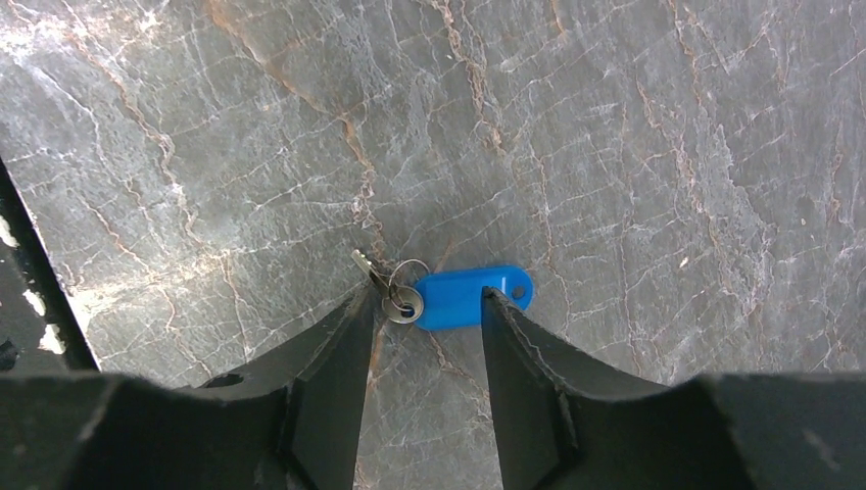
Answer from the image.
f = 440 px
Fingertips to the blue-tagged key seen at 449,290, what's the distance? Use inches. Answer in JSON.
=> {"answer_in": 0.4}
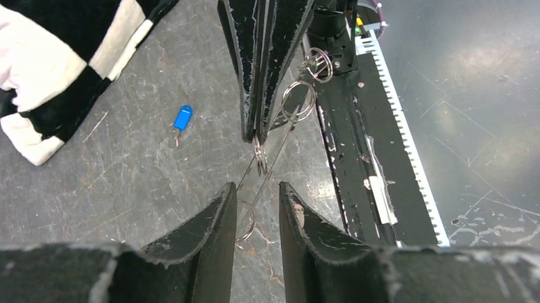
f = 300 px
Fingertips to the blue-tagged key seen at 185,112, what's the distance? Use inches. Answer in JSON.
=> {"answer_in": 15.8}
